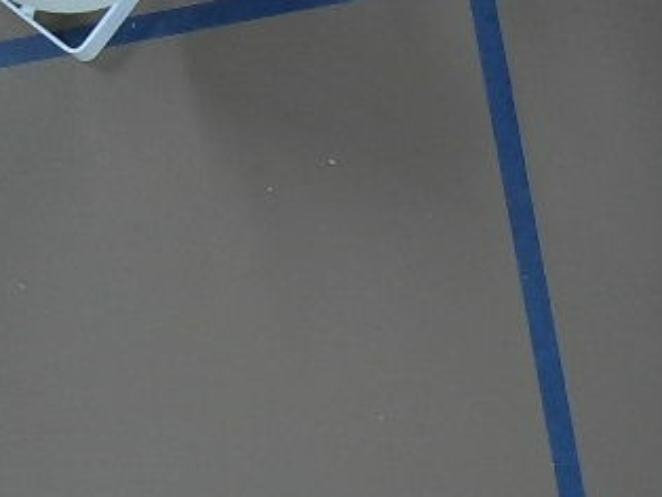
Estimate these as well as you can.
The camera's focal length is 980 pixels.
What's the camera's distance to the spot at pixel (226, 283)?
0.379 m.

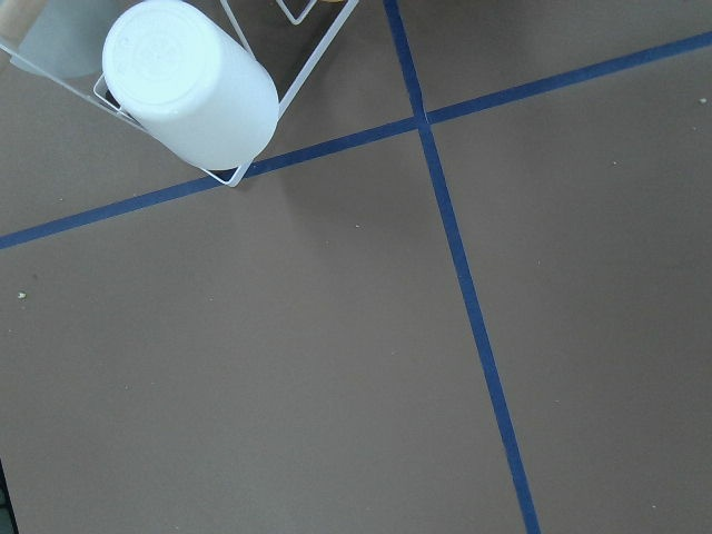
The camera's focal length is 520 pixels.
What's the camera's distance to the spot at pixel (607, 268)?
0.380 m.

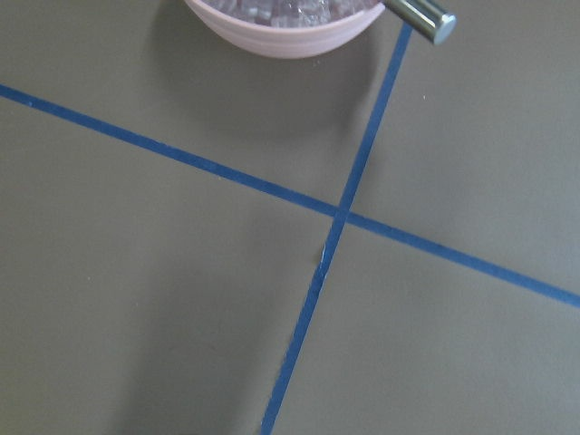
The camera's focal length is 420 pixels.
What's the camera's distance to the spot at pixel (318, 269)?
0.346 m.

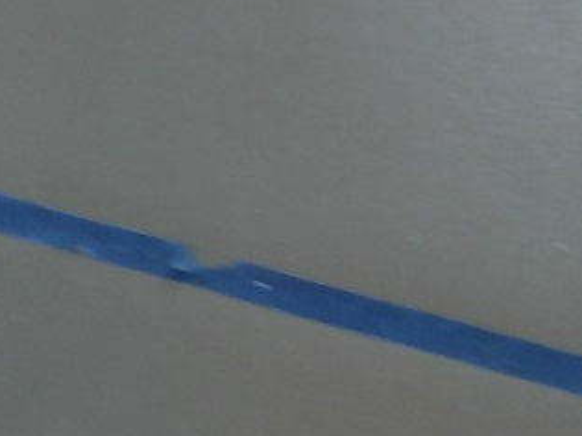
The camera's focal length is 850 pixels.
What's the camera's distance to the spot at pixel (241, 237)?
0.220 m.

